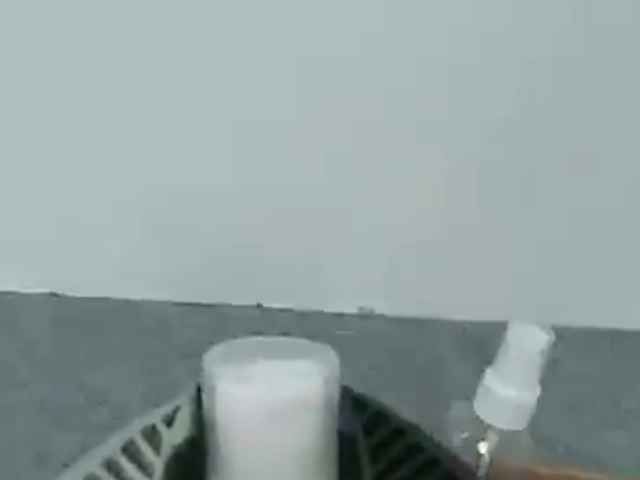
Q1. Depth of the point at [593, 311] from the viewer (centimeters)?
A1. Close to 66.8 centimeters.

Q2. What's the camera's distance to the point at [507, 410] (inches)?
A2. Looks like 14.7 inches.

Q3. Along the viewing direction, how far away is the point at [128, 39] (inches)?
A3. That's 19.5 inches.

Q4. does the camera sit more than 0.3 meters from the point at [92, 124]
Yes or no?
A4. Yes

